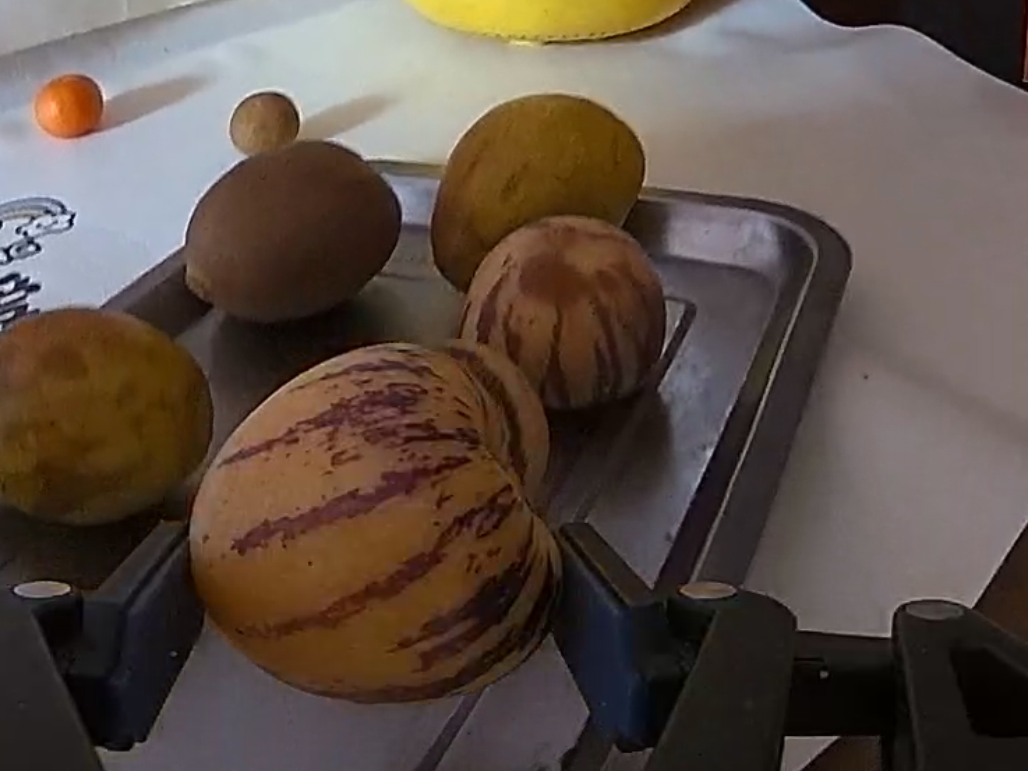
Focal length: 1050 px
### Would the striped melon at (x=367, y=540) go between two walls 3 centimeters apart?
No.

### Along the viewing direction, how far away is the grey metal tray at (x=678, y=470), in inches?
9.2 inches.

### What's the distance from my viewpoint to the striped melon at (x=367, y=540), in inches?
4.7 inches.

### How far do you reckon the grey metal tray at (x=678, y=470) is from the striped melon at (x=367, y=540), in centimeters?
13.6 centimeters.

